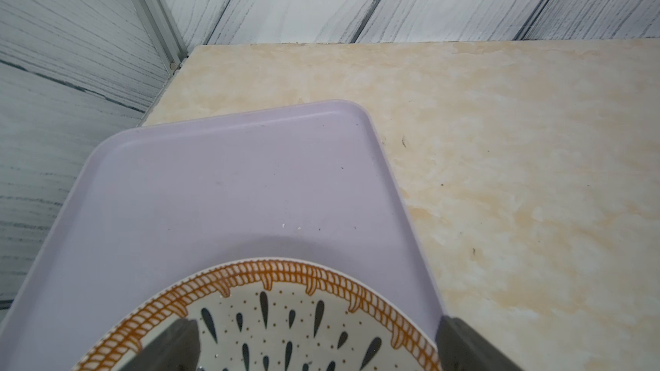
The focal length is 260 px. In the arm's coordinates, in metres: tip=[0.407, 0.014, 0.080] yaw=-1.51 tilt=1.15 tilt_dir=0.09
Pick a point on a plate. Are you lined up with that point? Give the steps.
Plate: at (291, 314)
Where the gripper would land if it went straight down: (313, 346)
Offset right in the picture ≈ -0.012 m
Offset up in the picture ≈ 0.015 m
Picture right, in the arm's axes = (cos(yaw), sin(yaw)) = (cos(-1.51), sin(-1.51)) = (0.061, -0.998)
Picture up, in the arm's axes = (-sin(yaw), cos(yaw)) = (0.998, 0.061)
Move = offset right × picture right + offset up × picture up = -0.012 × (0.061, -0.998) + 0.015 × (0.998, 0.061) = (0.014, 0.013) m
Target = tip + move = (0.407, 0.014) + (0.014, 0.013) = (0.421, 0.027) m
Length of the move = √(0.014² + 0.013²) = 0.019 m
Lined up (within 0.02 m)? 0.019 < 0.02, so yes
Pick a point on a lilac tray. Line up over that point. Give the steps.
Lilac tray: at (231, 175)
Where the gripper would land if it went straight down: (313, 346)
Offset right in the picture ≈ -0.071 m
Offset up in the picture ≈ 0.121 m
Picture right, in the arm's axes = (cos(yaw), sin(yaw)) = (cos(-1.51), sin(-1.51)) = (0.061, -0.998)
Picture up, in the arm's axes = (-sin(yaw), cos(yaw)) = (0.998, 0.061)
Move = offset right × picture right + offset up × picture up = -0.071 × (0.061, -0.998) + 0.121 × (0.998, 0.061) = (0.116, 0.078) m
Target = tip + move = (0.407, 0.014) + (0.116, 0.078) = (0.523, 0.092) m
Length of the move = √(0.116² + 0.078²) = 0.140 m
Lined up to begin with (within 0.02 m)? 0.140 ≥ 0.02, so no
